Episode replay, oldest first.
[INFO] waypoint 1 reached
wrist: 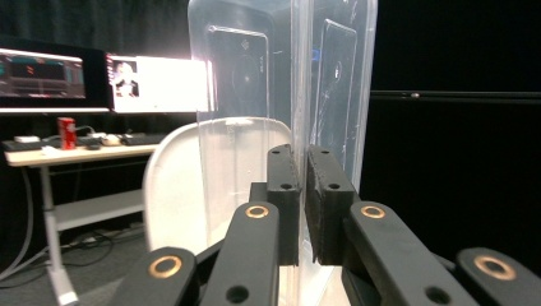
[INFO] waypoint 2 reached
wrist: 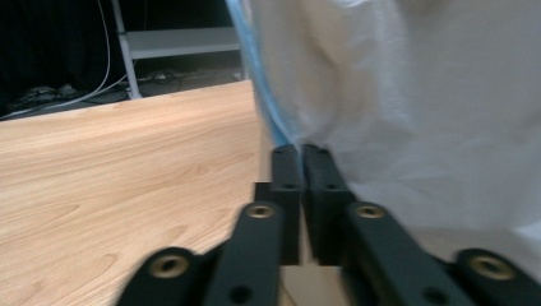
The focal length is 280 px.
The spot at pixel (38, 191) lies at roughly 23.2 cm from the camera.
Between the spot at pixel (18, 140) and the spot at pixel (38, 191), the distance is 9.4 cm.
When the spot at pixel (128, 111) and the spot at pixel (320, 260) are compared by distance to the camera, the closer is the spot at pixel (320, 260).
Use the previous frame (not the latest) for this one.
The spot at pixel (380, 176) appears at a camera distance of 122.6 cm.
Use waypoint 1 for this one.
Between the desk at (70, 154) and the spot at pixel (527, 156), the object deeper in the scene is the desk at (70, 154).
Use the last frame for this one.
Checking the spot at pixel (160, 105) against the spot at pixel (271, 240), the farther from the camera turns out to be the spot at pixel (160, 105).
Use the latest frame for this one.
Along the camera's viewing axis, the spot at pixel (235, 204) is 24.0 cm out.
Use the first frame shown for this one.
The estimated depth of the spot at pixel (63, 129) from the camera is 121.8 cm.
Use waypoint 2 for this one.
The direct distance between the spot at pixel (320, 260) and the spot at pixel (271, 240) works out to 3.0 cm.
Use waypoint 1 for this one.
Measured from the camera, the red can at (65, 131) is 122.1 cm away.
